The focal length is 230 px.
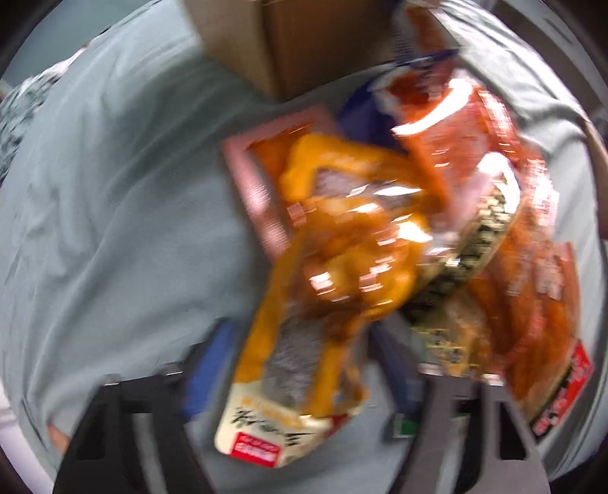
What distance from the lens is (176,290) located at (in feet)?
0.45

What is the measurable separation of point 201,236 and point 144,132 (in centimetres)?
12.6

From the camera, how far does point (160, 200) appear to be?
14.4 centimetres

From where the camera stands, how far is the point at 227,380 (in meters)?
0.13

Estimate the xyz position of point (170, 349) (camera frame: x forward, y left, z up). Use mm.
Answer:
(134, 90, -61)

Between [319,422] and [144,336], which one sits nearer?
[319,422]

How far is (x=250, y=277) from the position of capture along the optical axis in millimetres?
138

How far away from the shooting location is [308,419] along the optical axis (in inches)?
3.66

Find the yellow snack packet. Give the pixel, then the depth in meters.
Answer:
(304, 342), 0.101 meters

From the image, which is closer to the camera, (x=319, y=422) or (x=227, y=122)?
(x=319, y=422)

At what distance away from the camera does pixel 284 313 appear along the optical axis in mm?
104

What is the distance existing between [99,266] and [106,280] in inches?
0.63

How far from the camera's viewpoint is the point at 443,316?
0.12 metres

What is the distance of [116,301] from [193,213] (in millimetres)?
95

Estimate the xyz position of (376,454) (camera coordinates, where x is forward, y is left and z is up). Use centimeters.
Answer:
(12.2, -5.5, -14.3)

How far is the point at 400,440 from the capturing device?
122 millimetres

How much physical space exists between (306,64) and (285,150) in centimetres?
6.4

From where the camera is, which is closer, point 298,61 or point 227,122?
point 298,61
